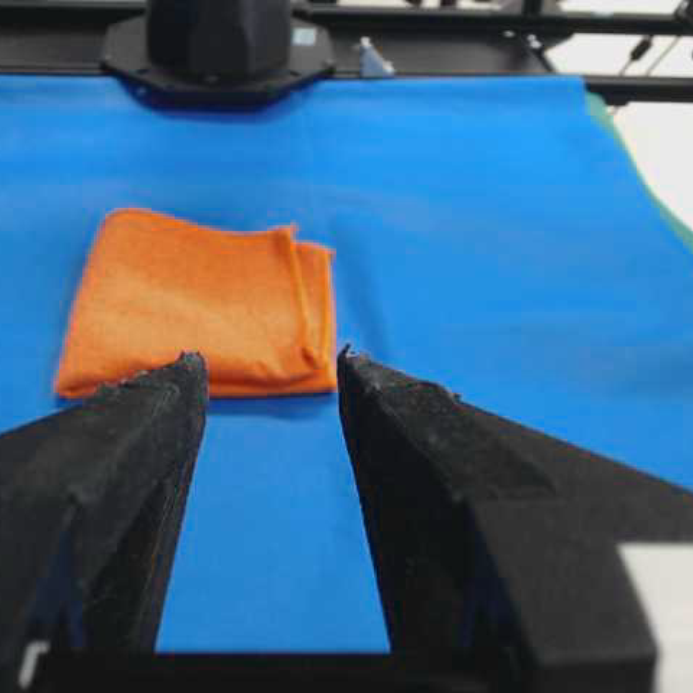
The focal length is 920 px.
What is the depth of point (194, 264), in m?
0.575
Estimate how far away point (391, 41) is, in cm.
92.7
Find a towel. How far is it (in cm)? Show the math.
Position in the image: (198, 302)
Edge pixels: (72, 303), (334, 303)
Apparent size = 334 - 72 = 262 px
True size: about 15.4 cm
Distance = focal length * true size / apparent size = 920 * 15.4 / 262 = 54.1 cm
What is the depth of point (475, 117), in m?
0.773
